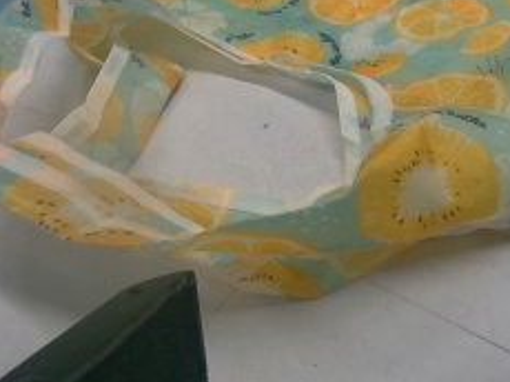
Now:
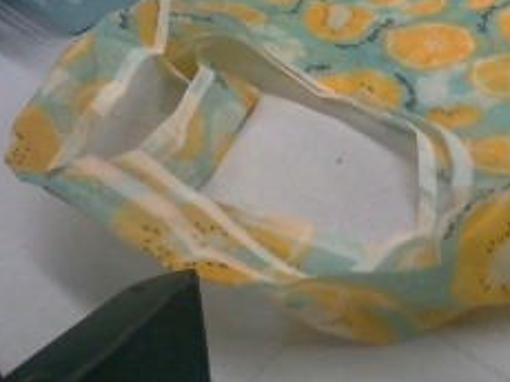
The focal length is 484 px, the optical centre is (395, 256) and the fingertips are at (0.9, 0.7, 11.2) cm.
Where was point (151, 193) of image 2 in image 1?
[49, 169]
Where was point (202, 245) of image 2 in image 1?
[108, 216]
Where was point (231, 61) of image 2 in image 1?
[153, 42]
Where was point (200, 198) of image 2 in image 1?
[111, 173]
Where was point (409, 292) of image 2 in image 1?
[315, 233]
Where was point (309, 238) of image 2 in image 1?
[230, 202]
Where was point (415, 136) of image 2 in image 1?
[335, 88]
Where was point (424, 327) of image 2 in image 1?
[352, 275]
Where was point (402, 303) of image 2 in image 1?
[317, 248]
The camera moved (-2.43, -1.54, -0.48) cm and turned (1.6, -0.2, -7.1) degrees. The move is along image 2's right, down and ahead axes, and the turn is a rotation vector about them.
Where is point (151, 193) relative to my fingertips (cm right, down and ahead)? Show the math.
Match in image 1: (49, 169)
Lens distortion: small
With the camera's turn undone = (49, 169) rotated by (-1.6, 0.2, 7.1) degrees = (66, 141)
Parallax in x = 66 - 151 = -85 px
Pixels from centre = 66 - 395 = -329 px
Depth = (focal length * move right - pixels from centre * move ahead) / parallax = (484 * (-2.43) - (-329) * (-0.48)) / (-85) = (-1176.12 - 157.92) / (-85) = -1334.04 / (-85) = 15.7 cm
Right of the camera = (x - centre x) * depth / focal length = (151 - 395) * 15.7 / 484 = -7.9 cm
Down from the camera = (y - centre y) * depth / focal length = (193 - 256) * 15.7 / 484 = -2.0 cm
Offset = (right, down, depth) - fingertips = (-7.9, -2.0, 15.7) - (0.9, 0.7, 11.2) = (-8.8, -2.7, 4.5) cm
Between the fingers? no
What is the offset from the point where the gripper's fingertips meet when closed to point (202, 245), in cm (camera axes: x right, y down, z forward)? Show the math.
Match in image 1: (108, 216)
Lens distortion: small
With the camera's turn undone = (108, 216) rotated by (-1.6, 0.2, 7.1) degrees = (117, 195)
Parallax in x = 117 - 202 = -85 px
Pixels from centre = 117 - 395 = -278 px
Depth = (focal length * move right - pixels from centre * move ahead) / parallax = (484 * (-2.43) - (-278) * (-0.48)) / (-85) = (-1176.12 - 133.44) / (-85) = -1309.56 / (-85) = 15.4 cm
Right of the camera = (x - centre x) * depth / focal length = (202 - 395) * 15.4 / 484 = -6.1 cm
Down from the camera = (y - centre y) * depth / focal length = (245 - 256) * 15.4 / 484 = -0.4 cm
Offset = (right, down, depth) - fingertips = (-6.1, -0.4, 15.4) - (0.9, 0.7, 11.2) = (-7.0, -1.1, 4.2) cm
Between the fingers? no
